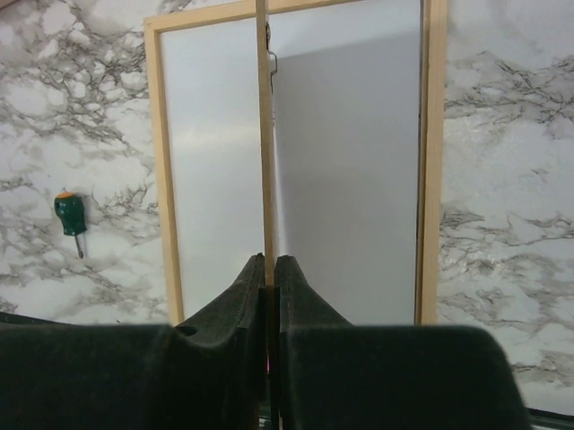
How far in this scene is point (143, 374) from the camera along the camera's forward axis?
3.1cm

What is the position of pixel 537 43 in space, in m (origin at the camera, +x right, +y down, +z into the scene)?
(0.233, -0.163, 0.326)

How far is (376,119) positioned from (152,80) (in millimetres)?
282

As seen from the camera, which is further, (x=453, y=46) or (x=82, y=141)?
(x=82, y=141)

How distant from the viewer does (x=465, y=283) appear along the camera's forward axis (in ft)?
1.25

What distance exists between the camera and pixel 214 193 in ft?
1.47

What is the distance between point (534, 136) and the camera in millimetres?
339

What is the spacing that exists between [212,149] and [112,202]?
17.8 centimetres

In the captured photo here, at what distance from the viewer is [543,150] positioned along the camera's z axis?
0.34m

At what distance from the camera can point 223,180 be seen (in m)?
0.44

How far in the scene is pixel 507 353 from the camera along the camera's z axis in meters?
0.38

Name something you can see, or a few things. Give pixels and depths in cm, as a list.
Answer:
- green screwdriver (70, 215): 49.2 cm

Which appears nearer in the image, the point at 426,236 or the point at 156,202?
the point at 426,236

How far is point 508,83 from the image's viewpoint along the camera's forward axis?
13.32 inches

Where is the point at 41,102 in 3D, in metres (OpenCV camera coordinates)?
(-0.359, -0.166, 0.505)

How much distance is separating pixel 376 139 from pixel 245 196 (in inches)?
6.67

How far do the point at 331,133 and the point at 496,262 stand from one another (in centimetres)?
22.3

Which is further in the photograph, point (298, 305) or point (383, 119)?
point (383, 119)
